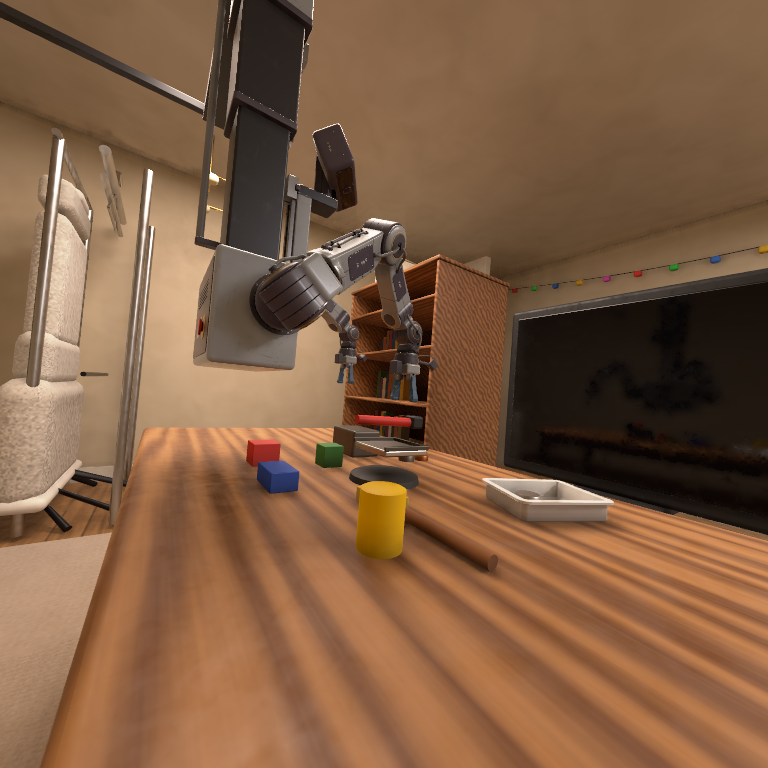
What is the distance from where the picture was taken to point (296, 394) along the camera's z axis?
3711 millimetres

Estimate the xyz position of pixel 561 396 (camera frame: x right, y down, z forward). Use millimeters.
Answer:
(874, 62, 1601)

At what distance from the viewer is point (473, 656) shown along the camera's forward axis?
0.234 m

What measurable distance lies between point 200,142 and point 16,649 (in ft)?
10.725

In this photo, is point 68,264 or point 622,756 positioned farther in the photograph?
point 68,264

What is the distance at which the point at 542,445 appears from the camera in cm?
165.9

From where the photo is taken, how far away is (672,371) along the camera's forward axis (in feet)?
4.138

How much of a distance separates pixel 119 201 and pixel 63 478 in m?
1.958

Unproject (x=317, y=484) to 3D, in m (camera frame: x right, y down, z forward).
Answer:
(-0.127, 0.193, 0.623)

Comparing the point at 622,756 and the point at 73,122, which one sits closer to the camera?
the point at 622,756

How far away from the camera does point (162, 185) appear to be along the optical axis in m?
2.961

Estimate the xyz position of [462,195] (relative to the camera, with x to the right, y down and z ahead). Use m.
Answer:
(0.744, -1.787, 3.081)

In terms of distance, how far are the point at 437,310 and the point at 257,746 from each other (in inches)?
85.21

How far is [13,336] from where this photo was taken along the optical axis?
2457 mm

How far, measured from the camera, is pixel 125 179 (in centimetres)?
281.1

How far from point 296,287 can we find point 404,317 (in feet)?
1.265

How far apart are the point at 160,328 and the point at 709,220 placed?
17.286 feet

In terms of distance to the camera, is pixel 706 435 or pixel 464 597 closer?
pixel 464 597

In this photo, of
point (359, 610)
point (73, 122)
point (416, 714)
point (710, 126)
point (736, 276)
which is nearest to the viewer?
point (416, 714)

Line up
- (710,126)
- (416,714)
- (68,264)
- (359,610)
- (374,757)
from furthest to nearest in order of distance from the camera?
(710,126) → (68,264) → (359,610) → (416,714) → (374,757)

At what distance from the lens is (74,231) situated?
6.666 ft

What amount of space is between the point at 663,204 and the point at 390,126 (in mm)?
2606

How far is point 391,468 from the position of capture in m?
0.725
